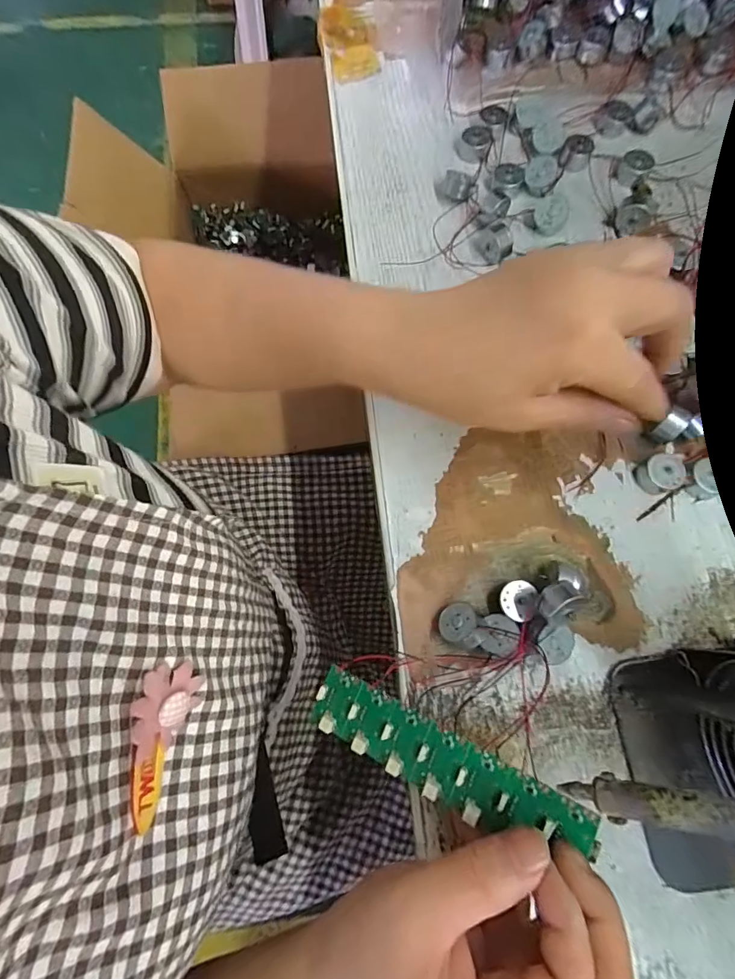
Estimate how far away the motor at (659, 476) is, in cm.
27.8
